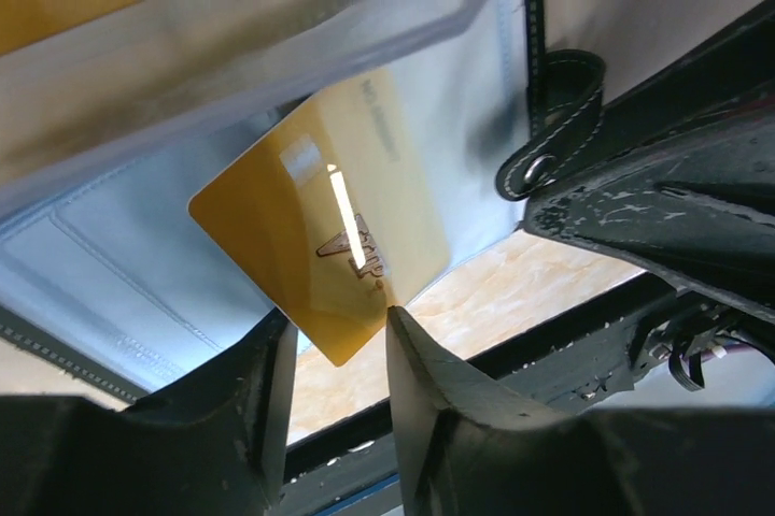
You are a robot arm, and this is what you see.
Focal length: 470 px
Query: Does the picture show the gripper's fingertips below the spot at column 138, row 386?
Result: no
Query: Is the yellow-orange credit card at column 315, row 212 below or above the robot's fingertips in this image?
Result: above
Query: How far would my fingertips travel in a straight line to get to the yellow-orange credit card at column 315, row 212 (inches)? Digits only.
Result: 1.8
